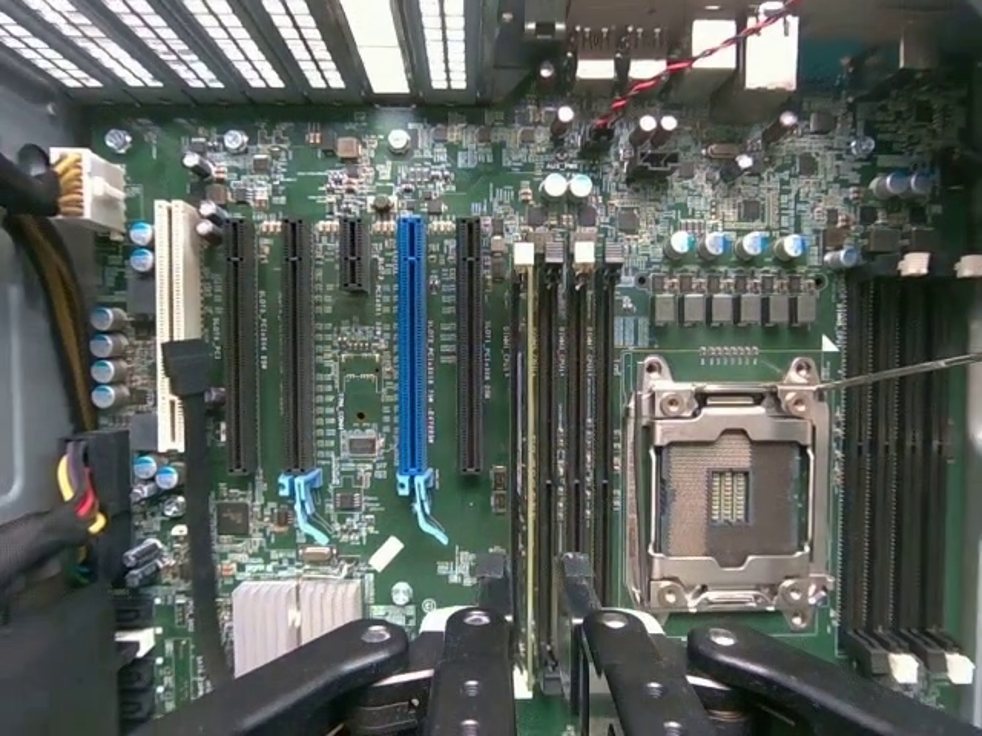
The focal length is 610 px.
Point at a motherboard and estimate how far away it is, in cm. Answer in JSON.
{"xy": [513, 333], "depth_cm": 22.0}
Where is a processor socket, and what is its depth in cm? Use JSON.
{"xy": [728, 459], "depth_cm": 22.1}
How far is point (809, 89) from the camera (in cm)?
22.1
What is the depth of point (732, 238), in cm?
22.2
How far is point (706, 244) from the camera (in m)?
0.214
